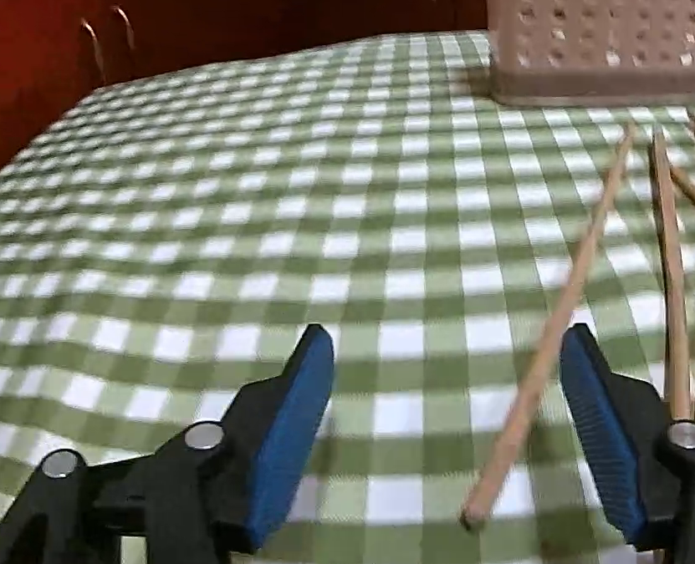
Input: Is the surface at x=180, y=458 more in the foreground than the surface at x=268, y=262? (yes/no)
Output: yes
Input: Which lies at a shorter distance from the camera: the surface at x=505, y=470 or the surface at x=532, y=117?
Output: the surface at x=505, y=470
Input: What's the distance from my viewpoint to the surface at x=368, y=165? Use inches.
Output: 10.6 in
Input: Looking at this photo, is the surface at x=22, y=45 or the surface at x=656, y=405 farther from where the picture was taken?
Output: the surface at x=22, y=45
